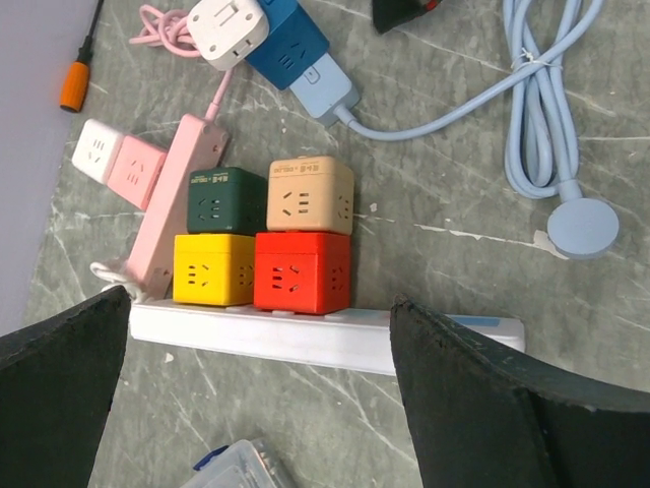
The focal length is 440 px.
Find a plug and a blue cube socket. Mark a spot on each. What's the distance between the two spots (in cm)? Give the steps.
Plug: at (324, 90), depth ≈ 37.7 cm
Blue cube socket: at (295, 46), depth ≈ 35.9 cm
Difference in the image plane ≈ 4.0 cm
Depth difference = 37.7 - 35.9 = 1.8 cm
Straight-line distance = √(difference in the image plane² + depth difference²) = √(4.0² + 1.8²) = 4.4 cm
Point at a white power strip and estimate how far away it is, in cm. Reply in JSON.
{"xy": [339, 340], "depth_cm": 28.3}
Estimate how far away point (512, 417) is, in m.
0.071
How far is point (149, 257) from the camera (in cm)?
42.6
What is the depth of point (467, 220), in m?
0.332
